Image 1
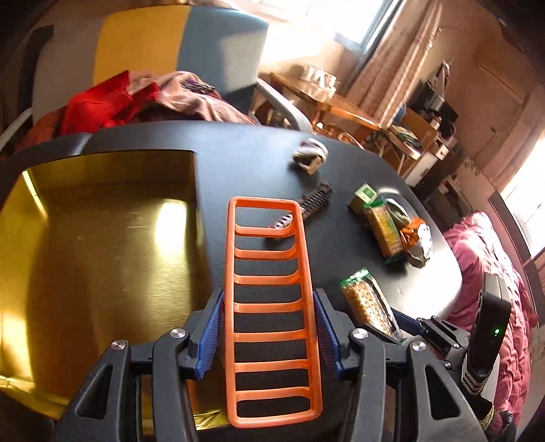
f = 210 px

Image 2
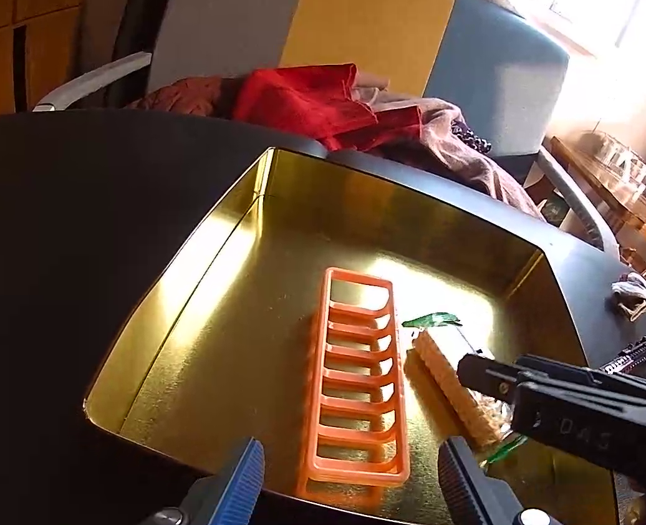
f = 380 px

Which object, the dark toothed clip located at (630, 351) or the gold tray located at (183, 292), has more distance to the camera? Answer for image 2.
the dark toothed clip
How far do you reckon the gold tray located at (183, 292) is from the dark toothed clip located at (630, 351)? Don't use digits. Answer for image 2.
forty-three centimetres
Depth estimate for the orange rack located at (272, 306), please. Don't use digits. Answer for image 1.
twelve centimetres
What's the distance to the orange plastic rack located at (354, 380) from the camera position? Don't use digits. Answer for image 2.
twenty centimetres
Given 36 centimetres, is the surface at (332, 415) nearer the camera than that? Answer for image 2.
yes
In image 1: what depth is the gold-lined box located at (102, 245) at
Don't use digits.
eighteen centimetres
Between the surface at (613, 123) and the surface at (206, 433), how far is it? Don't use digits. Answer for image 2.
one hundred sixty-six centimetres
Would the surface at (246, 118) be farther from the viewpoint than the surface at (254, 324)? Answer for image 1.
yes
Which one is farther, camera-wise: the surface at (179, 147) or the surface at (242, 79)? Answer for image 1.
the surface at (242, 79)
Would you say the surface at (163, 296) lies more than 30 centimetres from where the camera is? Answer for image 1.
no
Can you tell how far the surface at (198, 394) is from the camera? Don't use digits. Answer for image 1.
thirteen centimetres
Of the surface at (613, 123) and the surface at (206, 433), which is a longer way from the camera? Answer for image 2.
the surface at (613, 123)
